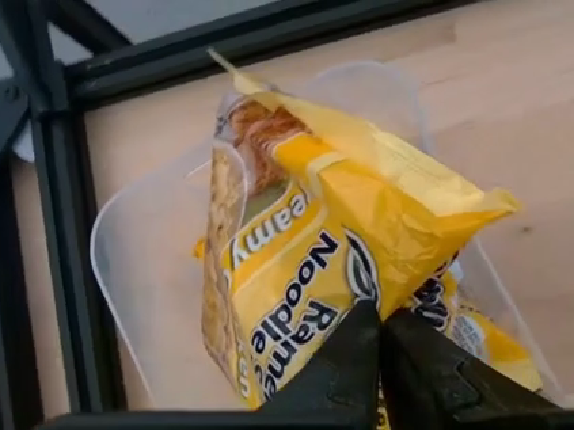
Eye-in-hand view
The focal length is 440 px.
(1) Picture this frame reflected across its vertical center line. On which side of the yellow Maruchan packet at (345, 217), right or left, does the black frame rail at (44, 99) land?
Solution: Right.
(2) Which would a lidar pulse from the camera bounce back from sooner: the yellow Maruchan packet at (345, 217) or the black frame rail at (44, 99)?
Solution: The yellow Maruchan packet.
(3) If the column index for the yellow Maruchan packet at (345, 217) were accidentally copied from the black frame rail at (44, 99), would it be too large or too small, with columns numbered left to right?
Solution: Too small.
